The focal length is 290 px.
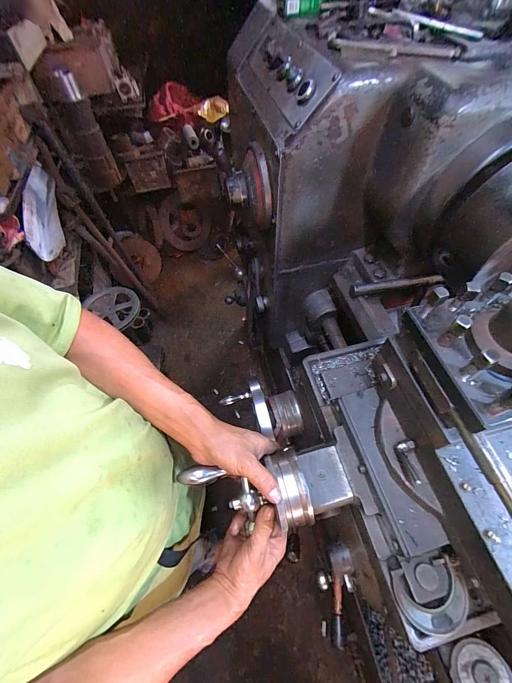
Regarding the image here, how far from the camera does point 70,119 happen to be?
1126mm

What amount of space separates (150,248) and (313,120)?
1.504m

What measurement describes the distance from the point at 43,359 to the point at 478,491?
446 millimetres

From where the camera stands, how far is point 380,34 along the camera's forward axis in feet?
1.391

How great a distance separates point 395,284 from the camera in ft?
1.974

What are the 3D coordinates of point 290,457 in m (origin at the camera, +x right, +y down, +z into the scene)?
(0.046, 0.157, 0.392)

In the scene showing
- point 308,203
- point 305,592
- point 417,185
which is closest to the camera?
point 417,185

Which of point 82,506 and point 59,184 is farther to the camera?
point 59,184

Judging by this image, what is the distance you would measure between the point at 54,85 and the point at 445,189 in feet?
4.507

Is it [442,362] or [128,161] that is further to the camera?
[128,161]

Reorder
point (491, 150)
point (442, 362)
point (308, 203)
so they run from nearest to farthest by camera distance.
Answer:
point (442, 362) < point (491, 150) < point (308, 203)

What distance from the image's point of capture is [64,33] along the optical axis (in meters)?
1.067

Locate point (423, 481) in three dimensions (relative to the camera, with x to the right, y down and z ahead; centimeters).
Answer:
(19.5, 16.4, 33.9)

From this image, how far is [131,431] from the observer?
0.325 metres

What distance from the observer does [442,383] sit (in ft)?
0.905

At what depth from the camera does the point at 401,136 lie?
0.421 meters

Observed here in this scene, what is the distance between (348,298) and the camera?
603 mm

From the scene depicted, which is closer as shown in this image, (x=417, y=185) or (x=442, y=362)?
(x=442, y=362)

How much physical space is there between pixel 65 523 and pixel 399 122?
605 mm

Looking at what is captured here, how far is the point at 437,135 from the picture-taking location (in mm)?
370

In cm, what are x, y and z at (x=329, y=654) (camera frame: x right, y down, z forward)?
(24.0, 101.7, 94.4)

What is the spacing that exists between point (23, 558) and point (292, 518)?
0.904 feet

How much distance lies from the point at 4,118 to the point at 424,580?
4.774 ft
